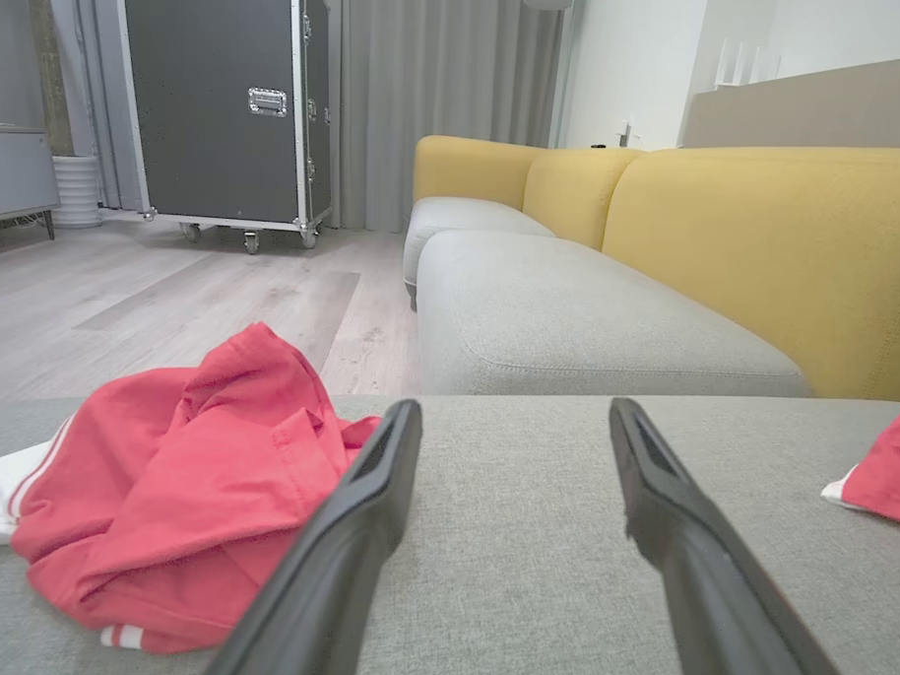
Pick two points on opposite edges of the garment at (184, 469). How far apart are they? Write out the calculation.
Real size ≈ 14.3 cm
Opposite edges: (71, 616), (283, 342)
Size in pixels = √((283 - 71)² + (616 - 342)²) = 346 px
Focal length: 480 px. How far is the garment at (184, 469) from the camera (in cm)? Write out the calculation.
Depth = focal length · real size / size in pixels = 480 · 14.3 / 346 = 19.8 cm
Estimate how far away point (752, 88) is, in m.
1.41
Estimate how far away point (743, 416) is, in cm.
45.9
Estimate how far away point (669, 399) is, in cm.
47.9
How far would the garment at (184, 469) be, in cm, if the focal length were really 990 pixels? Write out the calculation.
Depth = focal length · real size / size in pixels = 990 · 14.3 / 346 = 40.9 cm
